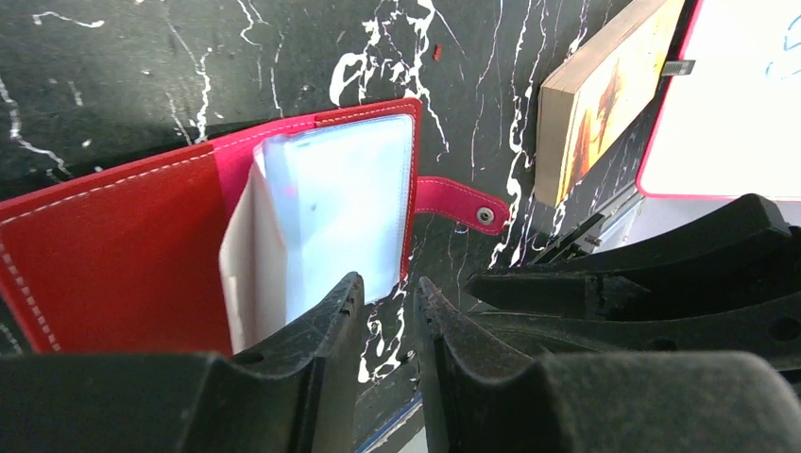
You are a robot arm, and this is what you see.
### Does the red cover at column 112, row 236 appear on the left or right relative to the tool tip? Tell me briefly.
The red cover at column 112, row 236? left.

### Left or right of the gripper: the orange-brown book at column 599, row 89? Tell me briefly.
Right for the orange-brown book at column 599, row 89.

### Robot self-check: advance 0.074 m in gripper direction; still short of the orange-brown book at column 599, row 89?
Yes.

